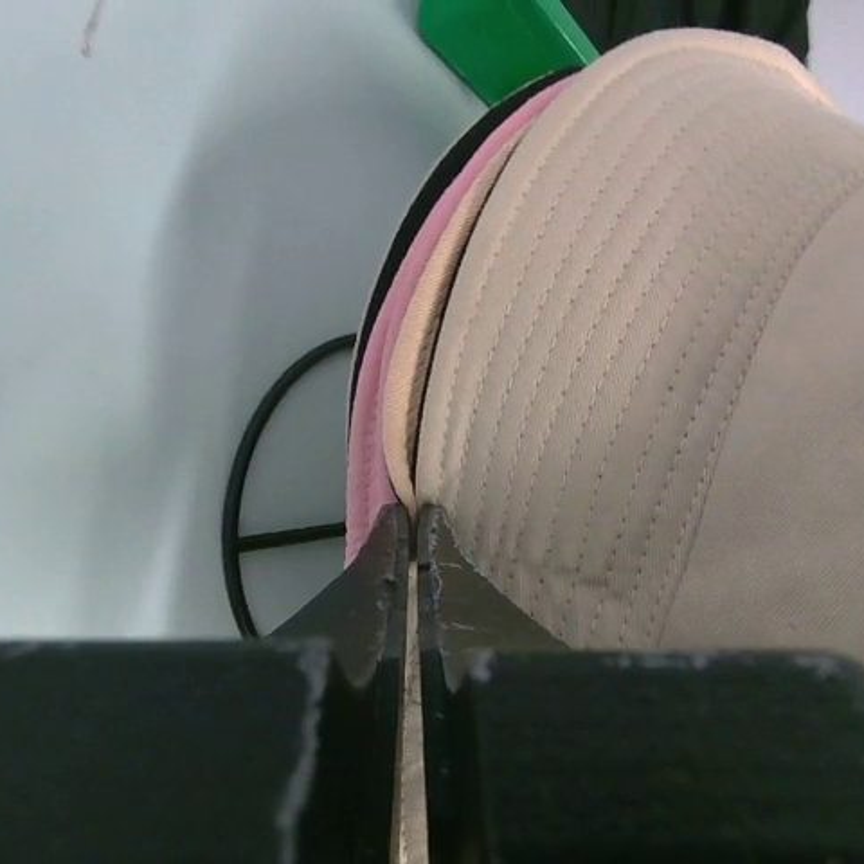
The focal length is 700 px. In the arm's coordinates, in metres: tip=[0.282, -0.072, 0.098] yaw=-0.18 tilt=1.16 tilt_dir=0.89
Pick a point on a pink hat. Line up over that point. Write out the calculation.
Pink hat: pixel (366, 450)
Spot straight below the gripper: (409, 515)
Error right in the image ≈ -0.013 m
Error up in the image ≈ 0.013 m
Image right, in the arm's axes = (cos(yaw), sin(yaw)) = (cos(-0.18), sin(-0.18)) = (0.984, -0.179)
Image up, in the arm's axes = (-sin(yaw), cos(yaw)) = (0.179, 0.984)
Move = error right · image right + error up · image up = -0.013 · (0.984, -0.179) + 0.013 · (0.179, 0.984) = (-0.010, 0.015) m
Goal = tip + move = (0.282, -0.072) + (-0.010, 0.015) = (0.272, -0.057) m
Length of the move = √((-0.010)² + 0.015²) = 0.018 m
Already lined up (within 0.02 m)? 0.018 < 0.02, so yes
